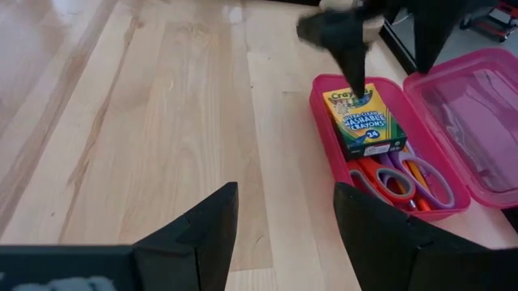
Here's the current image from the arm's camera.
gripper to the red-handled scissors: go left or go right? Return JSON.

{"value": "right"}

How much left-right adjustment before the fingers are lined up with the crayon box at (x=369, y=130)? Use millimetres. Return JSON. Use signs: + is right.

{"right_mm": 120}

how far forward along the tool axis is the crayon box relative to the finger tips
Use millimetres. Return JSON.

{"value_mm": 205}

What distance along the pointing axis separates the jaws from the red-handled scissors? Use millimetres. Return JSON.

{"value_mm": 184}

